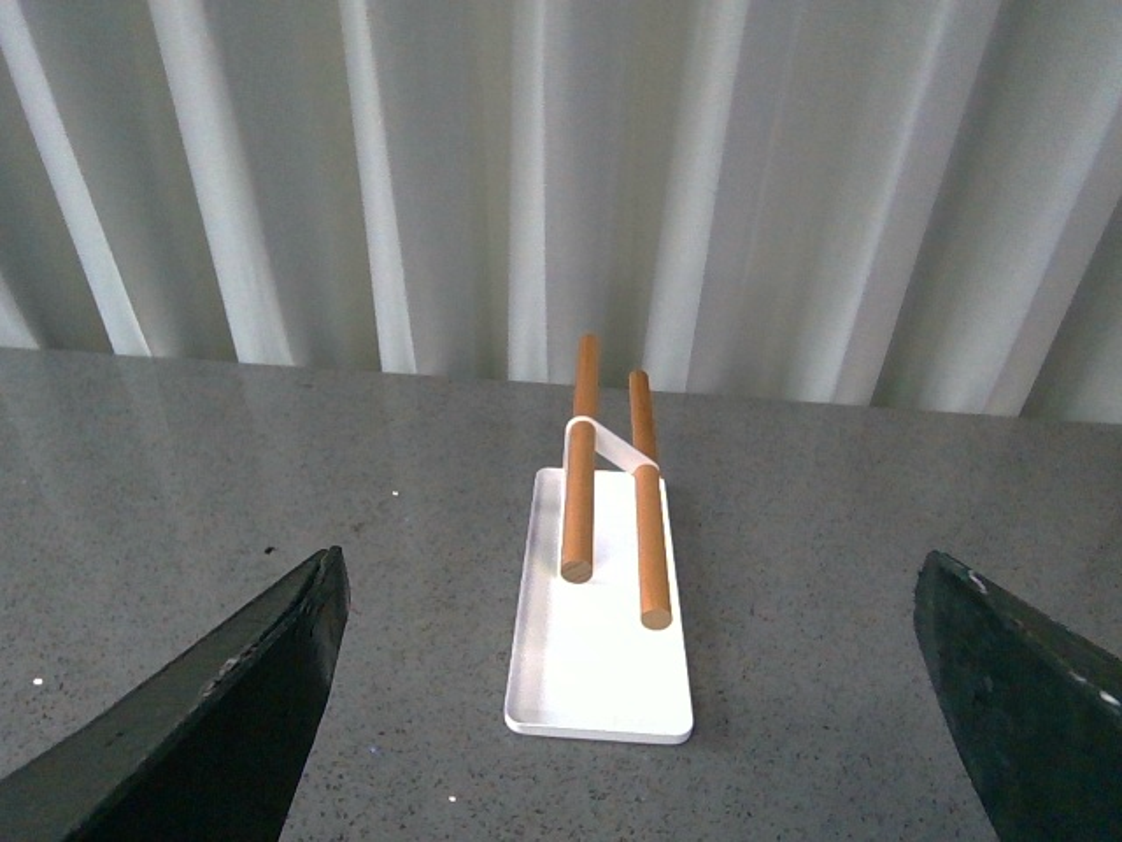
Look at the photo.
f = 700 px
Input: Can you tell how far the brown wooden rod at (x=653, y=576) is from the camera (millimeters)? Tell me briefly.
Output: 340 mm.
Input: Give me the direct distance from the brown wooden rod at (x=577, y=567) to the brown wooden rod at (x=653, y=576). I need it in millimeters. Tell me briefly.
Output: They're about 48 mm apart.
